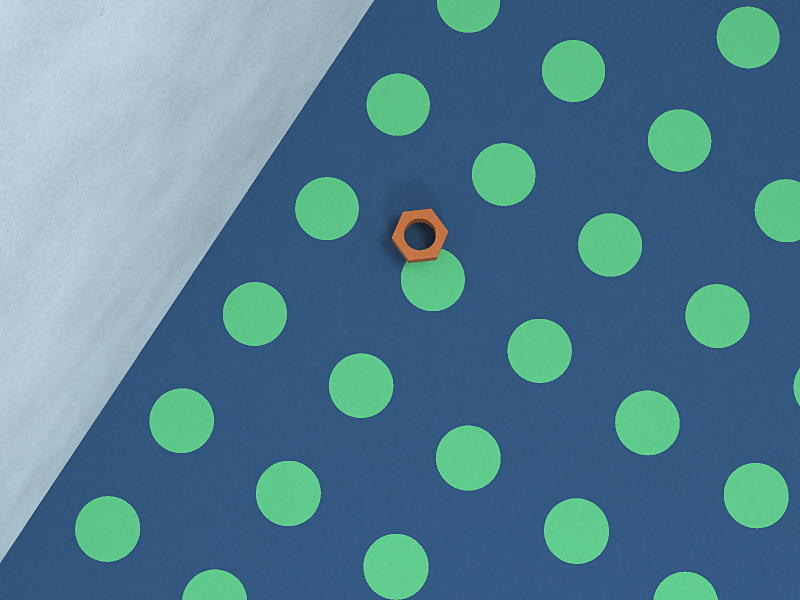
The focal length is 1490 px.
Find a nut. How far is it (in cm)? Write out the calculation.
Location: (423, 218)
Opposite edges: (408, 262), (431, 209)
Size in the image = √((431 − 408)² + (262 − 209)²) = 58 px
Physical size ≈ 1.5 cm
Distance = focal length × physical size / size in the image = 1490 × 1.5 / 58 = 38.5 cm
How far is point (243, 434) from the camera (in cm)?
39.0
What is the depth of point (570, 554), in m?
0.387
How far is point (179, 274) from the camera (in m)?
0.379
